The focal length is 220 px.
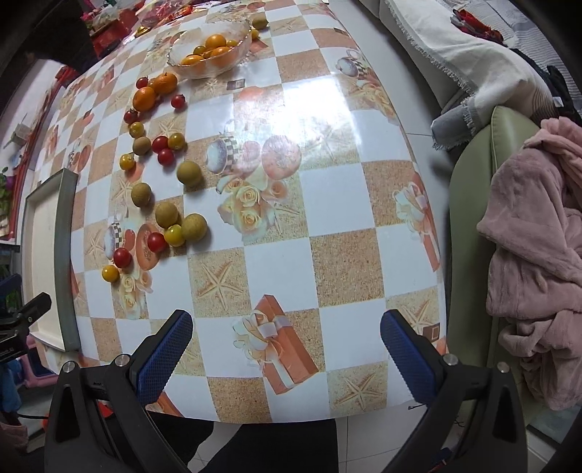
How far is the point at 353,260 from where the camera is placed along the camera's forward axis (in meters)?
0.20

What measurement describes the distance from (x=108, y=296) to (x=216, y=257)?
0.17 m

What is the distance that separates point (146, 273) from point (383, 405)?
305 mm

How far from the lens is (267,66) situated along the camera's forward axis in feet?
0.76

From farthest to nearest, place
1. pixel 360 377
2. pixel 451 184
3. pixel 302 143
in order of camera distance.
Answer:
pixel 451 184
pixel 302 143
pixel 360 377

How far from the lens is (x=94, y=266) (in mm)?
225

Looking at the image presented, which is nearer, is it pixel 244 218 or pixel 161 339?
pixel 161 339

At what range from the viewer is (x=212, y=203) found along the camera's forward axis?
22.0 cm

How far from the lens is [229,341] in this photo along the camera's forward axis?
0.677ft

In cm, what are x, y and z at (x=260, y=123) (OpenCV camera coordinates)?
(-2.9, -14.1, 22.4)

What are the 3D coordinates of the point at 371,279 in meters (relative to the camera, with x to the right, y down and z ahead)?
(0.080, 0.029, 0.198)

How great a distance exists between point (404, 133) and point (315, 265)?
182 mm

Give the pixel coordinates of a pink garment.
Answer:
[535,262]

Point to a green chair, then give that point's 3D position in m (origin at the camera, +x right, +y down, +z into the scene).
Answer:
[473,226], at (0.547, -0.066, 0.482)

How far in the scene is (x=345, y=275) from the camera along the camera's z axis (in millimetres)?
202

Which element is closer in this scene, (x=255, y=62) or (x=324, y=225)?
(x=324, y=225)

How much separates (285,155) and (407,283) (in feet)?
0.58

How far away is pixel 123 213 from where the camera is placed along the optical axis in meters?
0.23

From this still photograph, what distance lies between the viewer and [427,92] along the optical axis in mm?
700
